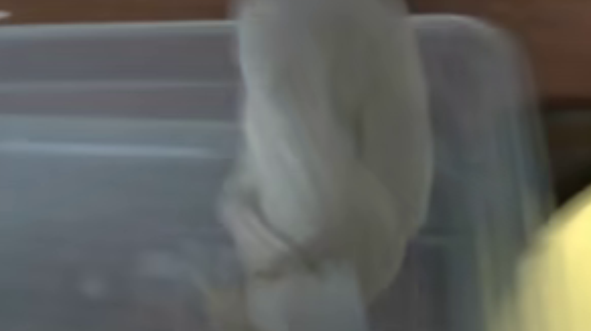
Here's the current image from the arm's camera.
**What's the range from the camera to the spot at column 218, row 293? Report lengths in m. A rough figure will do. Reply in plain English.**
Relative to the camera, the spot at column 218, row 293 sits at a depth of 0.28 meters.

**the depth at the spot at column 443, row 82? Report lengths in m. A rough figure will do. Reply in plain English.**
The distance from the camera to the spot at column 443, row 82 comes out to 0.21 meters.

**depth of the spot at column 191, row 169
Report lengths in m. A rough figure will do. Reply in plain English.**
The image puts the spot at column 191, row 169 at a depth of 0.30 meters.

